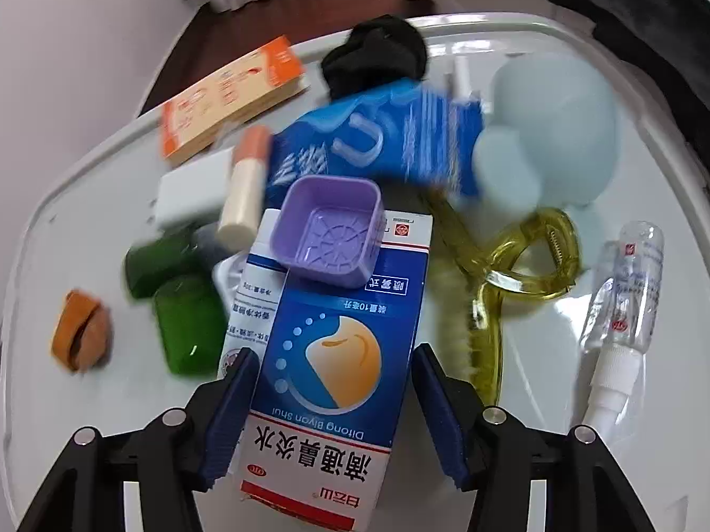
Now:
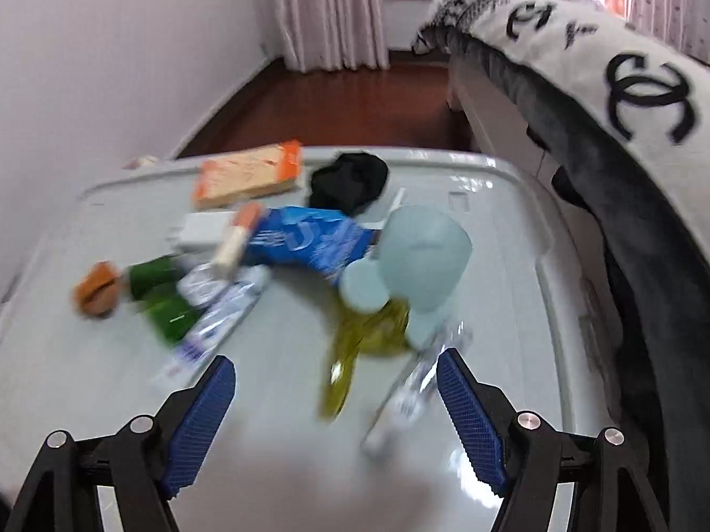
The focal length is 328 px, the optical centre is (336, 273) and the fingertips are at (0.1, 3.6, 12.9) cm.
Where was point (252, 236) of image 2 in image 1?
[270, 172]
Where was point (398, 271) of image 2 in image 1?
[544, 146]
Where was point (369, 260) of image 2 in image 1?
[502, 133]
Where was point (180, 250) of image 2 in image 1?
[167, 232]
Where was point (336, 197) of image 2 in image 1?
[391, 67]
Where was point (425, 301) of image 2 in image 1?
[586, 190]
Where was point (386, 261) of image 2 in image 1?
[525, 131]
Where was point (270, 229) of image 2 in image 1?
[293, 152]
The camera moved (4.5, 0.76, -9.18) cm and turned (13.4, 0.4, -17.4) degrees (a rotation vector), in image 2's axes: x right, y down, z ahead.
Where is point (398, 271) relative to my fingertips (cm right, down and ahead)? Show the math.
Same point in image 1: (544, 146)
Lens distortion: too large to triangulate
Estimated depth ≈ 18.6 cm
Right of the camera = (x − centre x) × depth / focal length = (398 − 336) × 18.6 / 328 = 3.5 cm
Down from the camera = (y − centre y) × depth / focal length = (271 − 273) × 18.6 / 328 = -0.1 cm
Offset = (right, down, depth) − fingertips = (3.5, -0.1, 18.6) − (0.1, 3.6, 12.9) = (3.4, -3.7, 5.7) cm
Between the fingers? no
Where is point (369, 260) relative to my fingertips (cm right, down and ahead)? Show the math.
Same point in image 1: (502, 133)
Lens distortion: too large to triangulate
Estimated depth ≈ 19.9 cm
Right of the camera = (x − centre x) × depth / focal length = (369 − 336) × 19.9 / 328 = 2.0 cm
Down from the camera = (y − centre y) × depth / focal length = (260 − 273) × 19.9 / 328 = -0.8 cm
Offset = (right, down, depth) − fingertips = (2.0, -0.8, 19.9) − (0.1, 3.6, 12.9) = (1.9, -4.4, 7.0) cm
Between the fingers? no
